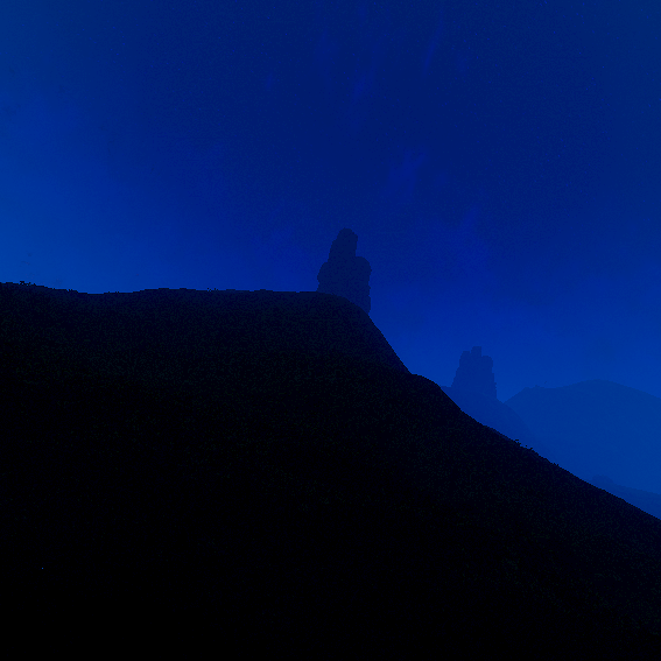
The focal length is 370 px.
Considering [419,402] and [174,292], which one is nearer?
[419,402]

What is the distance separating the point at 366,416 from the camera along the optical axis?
877 inches

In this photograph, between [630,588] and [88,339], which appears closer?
[630,588]

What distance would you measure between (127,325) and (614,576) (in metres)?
32.1

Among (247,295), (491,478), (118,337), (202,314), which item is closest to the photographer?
(491,478)

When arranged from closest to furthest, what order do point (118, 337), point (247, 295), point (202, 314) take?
point (118, 337)
point (202, 314)
point (247, 295)

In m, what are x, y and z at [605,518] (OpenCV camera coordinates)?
(17.03, 11.64, 23.70)

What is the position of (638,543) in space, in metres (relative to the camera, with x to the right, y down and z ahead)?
(17.24, 11.97, 21.51)

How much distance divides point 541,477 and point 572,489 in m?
2.84

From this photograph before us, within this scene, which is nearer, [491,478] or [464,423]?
[491,478]

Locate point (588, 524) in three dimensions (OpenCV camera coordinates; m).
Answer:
(14.26, 10.73, 21.16)

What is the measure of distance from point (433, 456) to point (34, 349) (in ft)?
74.6

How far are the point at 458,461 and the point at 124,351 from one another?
915 inches

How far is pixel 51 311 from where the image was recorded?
2447 centimetres

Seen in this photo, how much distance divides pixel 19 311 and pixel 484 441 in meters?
31.8

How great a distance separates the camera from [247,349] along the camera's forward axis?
93.3 ft

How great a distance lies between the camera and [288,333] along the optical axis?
119ft

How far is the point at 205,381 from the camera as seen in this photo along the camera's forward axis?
21.9 m

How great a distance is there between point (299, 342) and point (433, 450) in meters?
15.5

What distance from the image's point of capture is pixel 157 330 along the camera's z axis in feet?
93.4

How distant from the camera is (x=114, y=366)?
20712 millimetres

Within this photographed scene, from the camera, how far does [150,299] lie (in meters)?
37.2

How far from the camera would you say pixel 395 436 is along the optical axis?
22.6m
